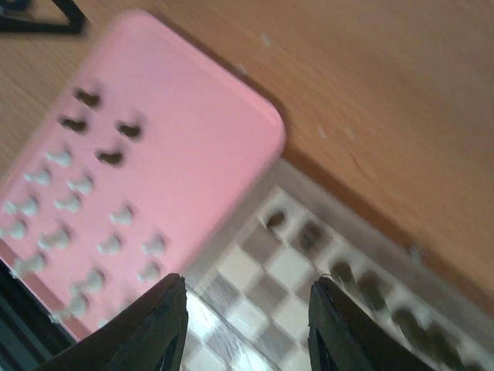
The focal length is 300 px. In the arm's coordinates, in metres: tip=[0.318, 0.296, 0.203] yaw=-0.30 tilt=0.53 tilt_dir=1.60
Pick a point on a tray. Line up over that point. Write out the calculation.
Tray: at (193, 131)
Spot straight below the gripper: (288, 233)
Offset right in the image: about -0.096 m
Offset up in the image: about 0.097 m
Image right, in the arm's axes = (cos(yaw), sin(yaw)) = (cos(-0.30), sin(-0.30)) = (0.955, -0.296)
Image up, in the arm's axes = (-sin(yaw), cos(yaw)) = (0.296, 0.955)
Move = offset right * image right + offset up * image up = -0.096 * (0.955, -0.296) + 0.097 * (0.296, 0.955) = (-0.063, 0.121) m
New position = tip + move = (0.318, 0.296) + (-0.063, 0.121) = (0.255, 0.417) m
Distance to move = sqrt((-0.063)^2 + 0.121^2) = 0.136 m
Lined up to begin with (within 0.02 m)? 0.136 >= 0.02, so no
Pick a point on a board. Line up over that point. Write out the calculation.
Board: at (254, 267)
Spot straight below the gripper: (288, 233)
Offset right in the image: about -0.030 m
Offset up in the image: about -0.029 m
Image right, in the arm's axes = (cos(yaw), sin(yaw)) = (cos(-0.30), sin(-0.30)) = (0.955, -0.296)
Image up, in the arm's axes = (-sin(yaw), cos(yaw)) = (0.296, 0.955)
Move = offset right * image right + offset up * image up = -0.030 * (0.955, -0.296) + (-0.029) * (0.296, 0.955) = (-0.037, -0.019) m
New position = tip + move = (0.318, 0.296) + (-0.037, -0.019) = (0.281, 0.277) m
Distance to move = sqrt((-0.037)^2 + (-0.019)^2) = 0.042 m
Lined up to begin with (within 0.02 m)? 0.042 >= 0.02, so no
